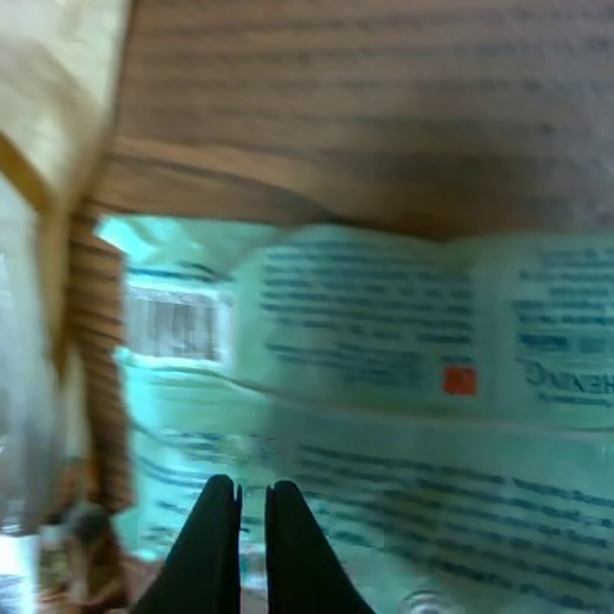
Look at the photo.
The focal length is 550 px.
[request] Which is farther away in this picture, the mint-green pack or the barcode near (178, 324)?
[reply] Between the mint-green pack and the barcode near (178, 324), the greater distance from the camera belongs to the barcode.
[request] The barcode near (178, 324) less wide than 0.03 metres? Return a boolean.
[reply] true
